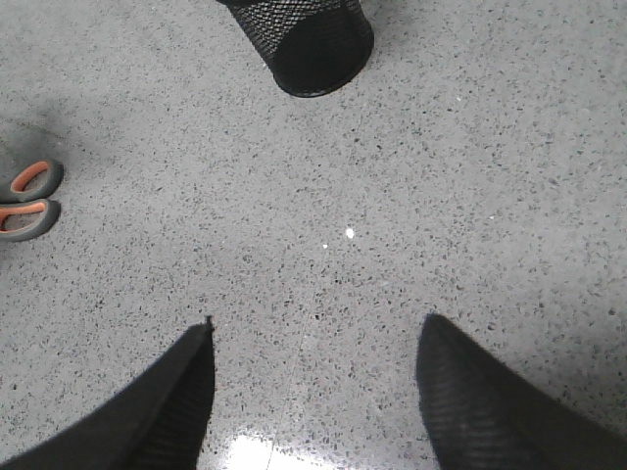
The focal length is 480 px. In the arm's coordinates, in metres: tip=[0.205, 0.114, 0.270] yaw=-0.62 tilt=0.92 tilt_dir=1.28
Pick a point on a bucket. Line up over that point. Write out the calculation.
Bucket: pixel (309, 44)
Going straight down, the gripper lands at: (441, 417)
Offset right in the picture ≈ -0.043 m
Offset up in the picture ≈ 0.231 m
Picture right, in the arm's axes = (cos(yaw), sin(yaw)) = (cos(-0.62), sin(-0.62)) = (0.814, -0.581)
Picture up, in the arm's axes = (-sin(yaw), cos(yaw)) = (0.581, 0.814)
Move = offset right × picture right + offset up × picture up = -0.043 × (0.814, -0.581) + 0.231 × (0.581, 0.814) = (0.099, 0.213) m
New position = tip + move = (0.205, 0.114) + (0.099, 0.213) = (0.304, 0.327) m
Distance to move = √(0.099² + 0.213²) = 0.235 m
Lined up already (within 0.02 m)? 0.235 ≥ 0.02, so no
